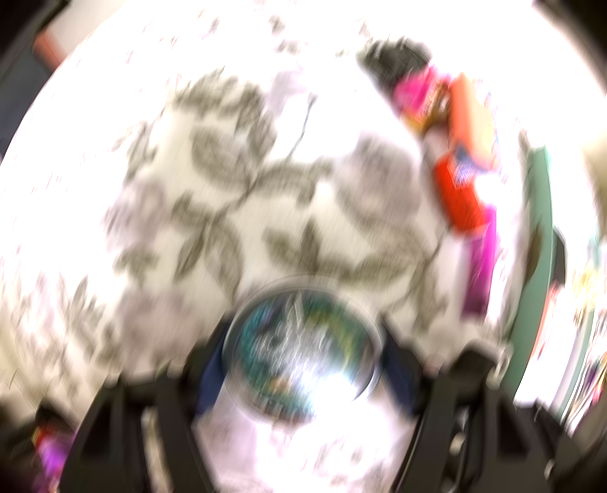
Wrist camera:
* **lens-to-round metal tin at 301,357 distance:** 9 centimeters
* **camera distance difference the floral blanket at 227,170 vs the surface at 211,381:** 5 centimeters
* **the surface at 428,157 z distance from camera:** 13 centimeters
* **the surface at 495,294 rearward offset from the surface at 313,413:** 4 centimeters
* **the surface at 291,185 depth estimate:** 13 centimeters
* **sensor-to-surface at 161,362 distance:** 11 centimeters
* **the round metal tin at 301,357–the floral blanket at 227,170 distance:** 11 centimeters
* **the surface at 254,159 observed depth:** 13 centimeters
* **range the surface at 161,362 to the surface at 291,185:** 13 centimeters
